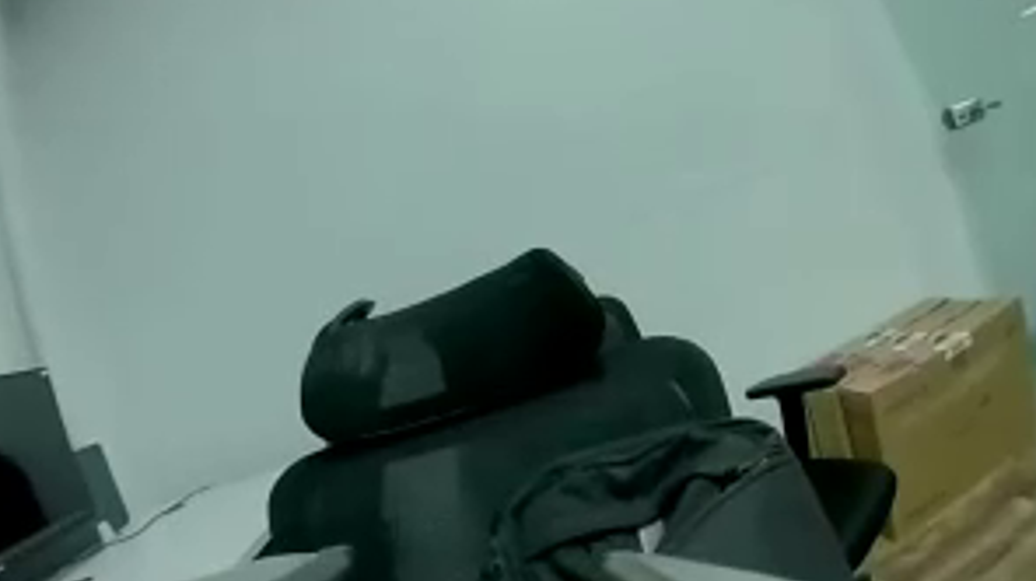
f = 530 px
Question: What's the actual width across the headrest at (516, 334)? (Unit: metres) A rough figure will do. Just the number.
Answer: 0.16

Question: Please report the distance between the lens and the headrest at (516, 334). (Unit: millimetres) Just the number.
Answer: 613

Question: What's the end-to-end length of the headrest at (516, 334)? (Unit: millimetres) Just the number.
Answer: 369

